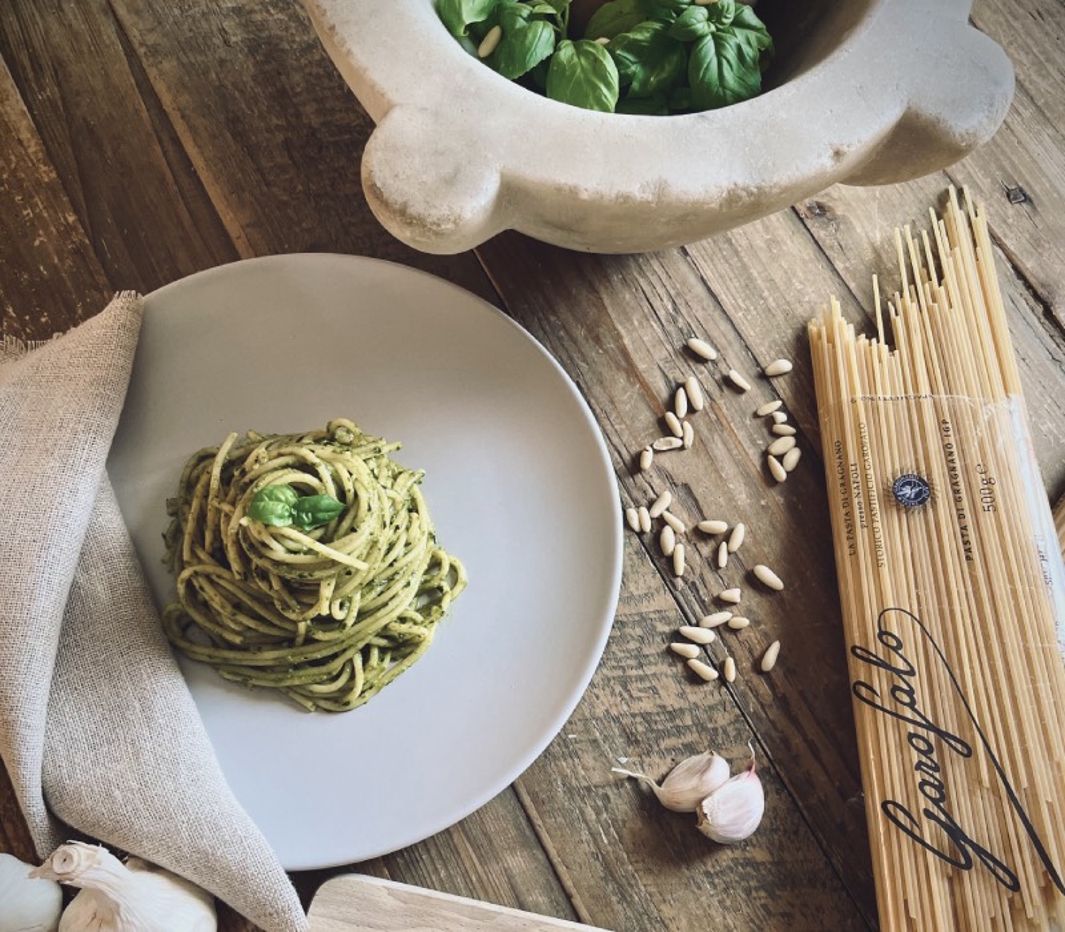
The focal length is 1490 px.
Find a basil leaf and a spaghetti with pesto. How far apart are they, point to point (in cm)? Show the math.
Basil leaf: pixel (722, 72), depth: about 60.8 cm
Spaghetti with pesto: pixel (306, 571), depth: about 61.6 cm
Offset across the image: about 26.7 cm
Depth offset = 61.6 - 60.8 = 0.8 cm
Straight-line distance = sqrt(offset across the image^2 + depth offset^2) = sqrt(26.7^2 + 0.8^2) = 26.7 cm
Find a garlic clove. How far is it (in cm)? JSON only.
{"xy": [687, 782], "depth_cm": 67.6}
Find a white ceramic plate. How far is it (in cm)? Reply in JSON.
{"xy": [477, 505], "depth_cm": 65.5}
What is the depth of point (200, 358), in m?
0.659
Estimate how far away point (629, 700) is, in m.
0.695
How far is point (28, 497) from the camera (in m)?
0.626
